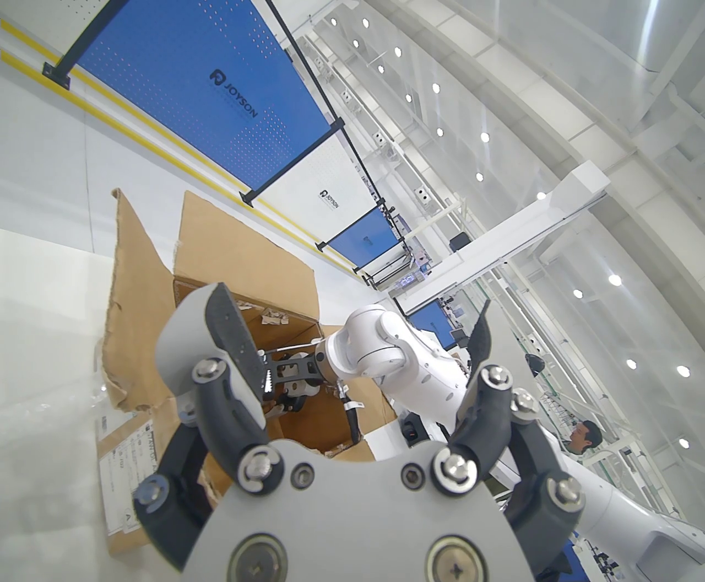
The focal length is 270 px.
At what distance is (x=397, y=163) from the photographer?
6.690m

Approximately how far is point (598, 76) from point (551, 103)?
893mm

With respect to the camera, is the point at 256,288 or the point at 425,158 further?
the point at 425,158

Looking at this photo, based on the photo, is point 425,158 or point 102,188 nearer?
point 102,188

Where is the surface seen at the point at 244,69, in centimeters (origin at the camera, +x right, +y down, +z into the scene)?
(-74.1, -145.0, 163.0)

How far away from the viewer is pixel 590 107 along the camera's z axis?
14.630 ft

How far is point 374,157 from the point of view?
655.1cm

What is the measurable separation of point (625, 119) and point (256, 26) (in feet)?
19.736

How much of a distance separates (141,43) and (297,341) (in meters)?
1.954

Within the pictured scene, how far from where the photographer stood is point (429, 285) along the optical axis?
242.21 inches

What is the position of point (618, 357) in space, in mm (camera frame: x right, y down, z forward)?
(5965, 1510, 5650)

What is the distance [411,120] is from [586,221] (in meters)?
5.128

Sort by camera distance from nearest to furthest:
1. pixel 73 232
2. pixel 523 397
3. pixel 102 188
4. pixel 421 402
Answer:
pixel 523 397
pixel 421 402
pixel 73 232
pixel 102 188

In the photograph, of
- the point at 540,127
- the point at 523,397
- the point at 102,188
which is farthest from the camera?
the point at 540,127

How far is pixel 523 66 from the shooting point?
5.105m

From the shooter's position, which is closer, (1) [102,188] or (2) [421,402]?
(2) [421,402]

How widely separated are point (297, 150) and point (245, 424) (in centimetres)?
266.8

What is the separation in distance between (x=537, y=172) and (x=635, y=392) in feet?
17.877

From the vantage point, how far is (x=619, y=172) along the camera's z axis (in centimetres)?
424.8

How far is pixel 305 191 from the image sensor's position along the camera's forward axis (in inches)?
111.59

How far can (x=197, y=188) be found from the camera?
191.9 centimetres

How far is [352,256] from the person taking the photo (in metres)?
4.647

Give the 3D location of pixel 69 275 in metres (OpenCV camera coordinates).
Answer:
(-0.390, -0.022, 0.329)
